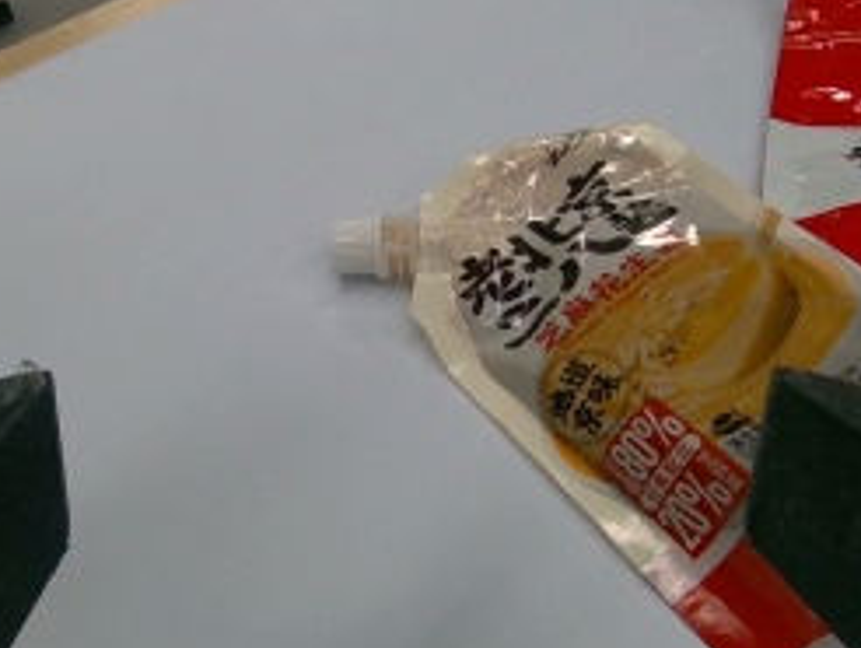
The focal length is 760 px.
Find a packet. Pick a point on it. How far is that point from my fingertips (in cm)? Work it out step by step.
Where the fingertips would meet: at (387, 407), depth ≈ 11.4 cm
Packet: at (624, 292), depth ≈ 19.5 cm
Forward = object depth − fingertip depth = 19.5 − 11.4 = 8.1 cm
Right of the fingertips ≈ 6.8 cm
Down from the fingertips ≈ -2.4 cm
Straight-line distance = √(forward² + right² + down²) = √(8.1² + 6.8² + (-2.4)²) = 10.8 cm
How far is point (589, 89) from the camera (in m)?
0.30
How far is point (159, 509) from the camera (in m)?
0.20
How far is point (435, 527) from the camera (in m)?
0.18
